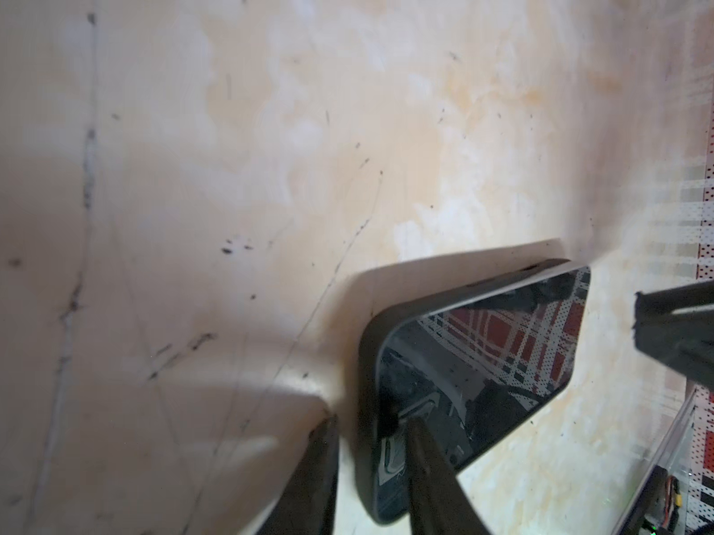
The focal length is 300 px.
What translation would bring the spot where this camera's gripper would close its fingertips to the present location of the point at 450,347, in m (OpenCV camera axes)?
(0.030, -0.023, 0.013)

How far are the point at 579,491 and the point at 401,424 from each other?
9.02 inches

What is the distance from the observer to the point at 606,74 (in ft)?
0.605

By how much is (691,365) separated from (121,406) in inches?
8.55

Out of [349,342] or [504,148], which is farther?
[504,148]

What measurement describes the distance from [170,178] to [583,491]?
32.8 centimetres

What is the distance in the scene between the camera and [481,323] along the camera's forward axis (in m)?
0.115

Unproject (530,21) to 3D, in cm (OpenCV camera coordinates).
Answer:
(8.2, -10.8, 13.6)

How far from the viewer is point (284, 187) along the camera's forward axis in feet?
0.273

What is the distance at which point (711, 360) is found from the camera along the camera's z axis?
135 mm

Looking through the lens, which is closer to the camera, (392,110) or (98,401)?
(98,401)

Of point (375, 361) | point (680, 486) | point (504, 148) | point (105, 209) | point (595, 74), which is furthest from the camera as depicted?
point (680, 486)

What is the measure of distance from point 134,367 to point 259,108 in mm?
65

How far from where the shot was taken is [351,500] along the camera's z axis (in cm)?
10.8

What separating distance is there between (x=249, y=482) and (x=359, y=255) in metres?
0.069

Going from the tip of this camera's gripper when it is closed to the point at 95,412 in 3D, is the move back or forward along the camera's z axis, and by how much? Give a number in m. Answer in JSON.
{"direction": "back", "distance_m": 0.027}

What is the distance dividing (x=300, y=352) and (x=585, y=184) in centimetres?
19.7

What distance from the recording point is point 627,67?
0.203 m

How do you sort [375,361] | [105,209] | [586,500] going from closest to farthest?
[105,209] < [375,361] < [586,500]

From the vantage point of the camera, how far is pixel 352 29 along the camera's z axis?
0.089 m

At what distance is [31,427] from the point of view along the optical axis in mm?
63

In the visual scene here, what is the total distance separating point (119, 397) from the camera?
0.229ft

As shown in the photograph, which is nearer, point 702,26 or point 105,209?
point 105,209

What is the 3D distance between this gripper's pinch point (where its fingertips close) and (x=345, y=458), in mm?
17

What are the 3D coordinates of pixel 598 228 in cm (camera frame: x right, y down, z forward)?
(16.6, -2.5, 19.8)

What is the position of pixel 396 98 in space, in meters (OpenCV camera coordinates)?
(0.013, -0.053, 0.099)

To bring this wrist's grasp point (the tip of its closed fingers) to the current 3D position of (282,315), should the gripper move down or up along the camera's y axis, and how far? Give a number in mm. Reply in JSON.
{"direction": "up", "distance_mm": 37}
